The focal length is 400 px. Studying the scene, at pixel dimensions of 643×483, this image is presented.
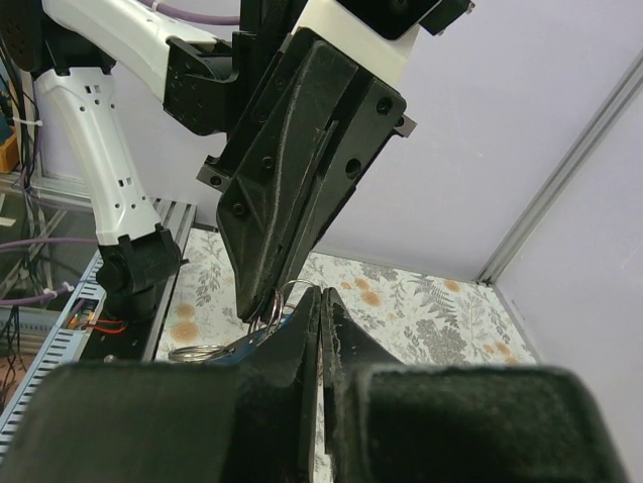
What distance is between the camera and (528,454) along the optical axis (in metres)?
0.029

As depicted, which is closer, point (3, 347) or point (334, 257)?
point (3, 347)

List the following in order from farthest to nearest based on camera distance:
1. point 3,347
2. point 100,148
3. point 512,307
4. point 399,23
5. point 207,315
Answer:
point 512,307 > point 207,315 > point 3,347 > point 100,148 > point 399,23

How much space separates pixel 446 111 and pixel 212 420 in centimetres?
80.0

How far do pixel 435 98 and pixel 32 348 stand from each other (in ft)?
2.425

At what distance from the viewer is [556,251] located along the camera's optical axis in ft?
2.706

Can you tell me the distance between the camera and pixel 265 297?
0.518ft

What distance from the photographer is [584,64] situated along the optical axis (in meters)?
0.711

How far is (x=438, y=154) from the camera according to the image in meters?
0.798

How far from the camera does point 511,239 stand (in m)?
0.929

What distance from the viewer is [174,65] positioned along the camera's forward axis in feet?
0.971

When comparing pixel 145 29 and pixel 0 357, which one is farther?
pixel 0 357

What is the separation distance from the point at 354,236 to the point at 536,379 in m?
0.877

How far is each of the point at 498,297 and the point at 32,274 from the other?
0.917 meters

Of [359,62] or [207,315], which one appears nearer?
[359,62]

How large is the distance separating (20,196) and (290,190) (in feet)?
2.427

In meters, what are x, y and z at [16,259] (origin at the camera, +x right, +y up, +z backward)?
(-0.454, -0.026, -0.584)

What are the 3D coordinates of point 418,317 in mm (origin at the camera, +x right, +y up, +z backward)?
(190, -149, -771)

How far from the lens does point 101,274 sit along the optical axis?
0.492 meters

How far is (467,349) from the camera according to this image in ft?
2.441

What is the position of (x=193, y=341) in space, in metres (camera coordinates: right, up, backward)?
(-0.185, -0.144, -0.569)

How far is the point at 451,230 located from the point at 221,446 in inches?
37.07

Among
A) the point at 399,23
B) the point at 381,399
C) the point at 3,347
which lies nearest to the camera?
the point at 381,399
